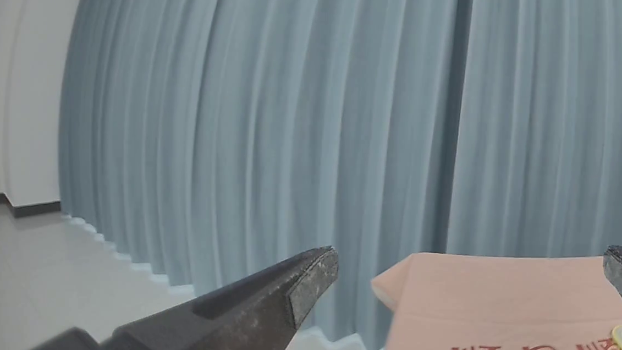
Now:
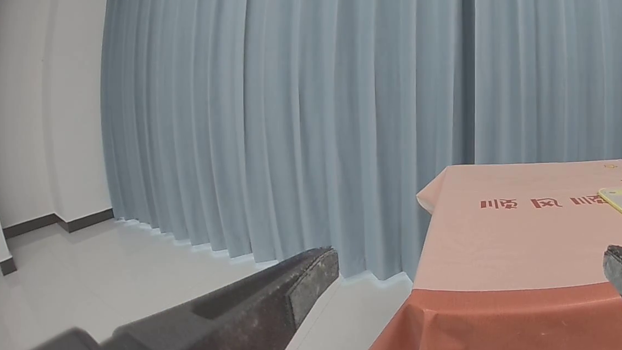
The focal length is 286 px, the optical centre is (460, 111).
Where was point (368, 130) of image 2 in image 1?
[328, 175]
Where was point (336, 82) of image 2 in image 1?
[299, 113]
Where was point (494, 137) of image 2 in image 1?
[474, 199]
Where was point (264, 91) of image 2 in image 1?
[220, 110]
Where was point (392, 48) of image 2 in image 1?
[368, 84]
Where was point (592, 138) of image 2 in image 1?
[583, 208]
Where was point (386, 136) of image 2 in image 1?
[349, 184]
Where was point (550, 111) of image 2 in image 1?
[539, 175]
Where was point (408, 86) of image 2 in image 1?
[381, 131]
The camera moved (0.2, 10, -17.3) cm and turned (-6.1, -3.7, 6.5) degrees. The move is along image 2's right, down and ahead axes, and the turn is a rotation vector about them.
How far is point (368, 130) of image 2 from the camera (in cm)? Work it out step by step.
Same point in image 1: (328, 175)
Lens distortion: too large to triangulate
Depth by eye ~ 127.4 cm
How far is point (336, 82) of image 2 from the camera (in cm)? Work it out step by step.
Same point in image 1: (299, 113)
Lens distortion: too large to triangulate
Depth by eye ~ 126.7 cm
